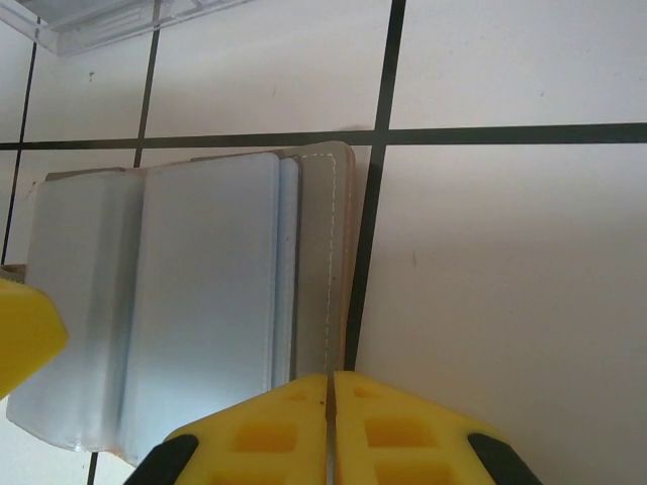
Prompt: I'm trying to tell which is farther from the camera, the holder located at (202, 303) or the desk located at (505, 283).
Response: the holder

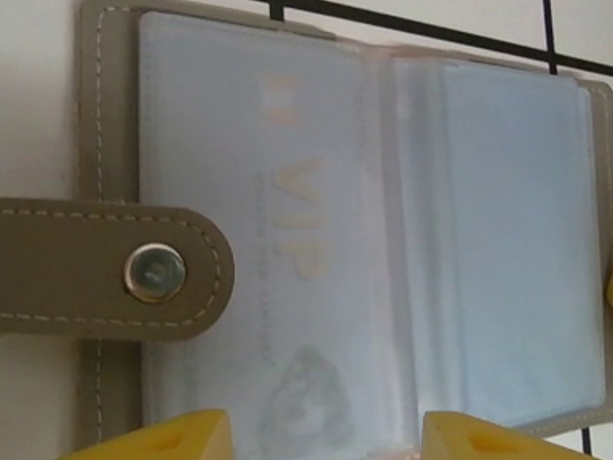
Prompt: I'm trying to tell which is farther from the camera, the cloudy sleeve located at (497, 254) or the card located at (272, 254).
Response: the cloudy sleeve

